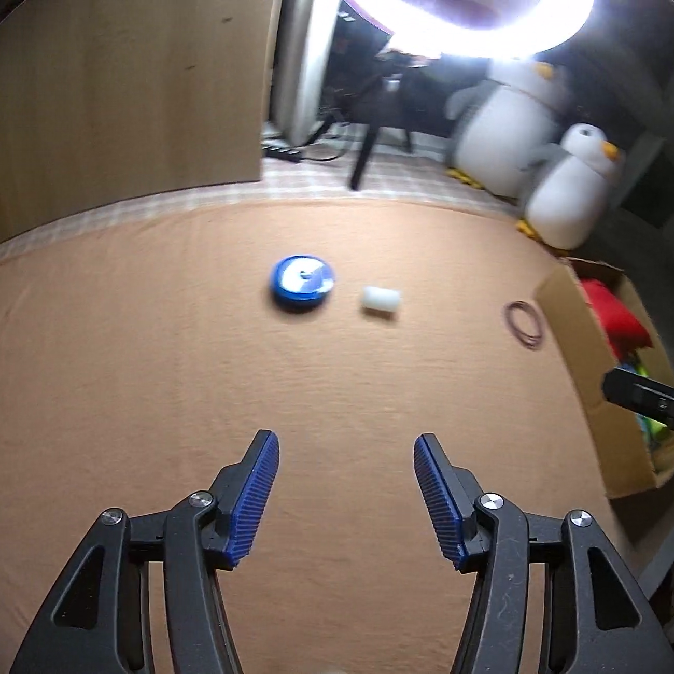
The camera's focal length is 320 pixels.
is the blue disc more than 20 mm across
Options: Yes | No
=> Yes
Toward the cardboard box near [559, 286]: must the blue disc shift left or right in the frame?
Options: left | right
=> right
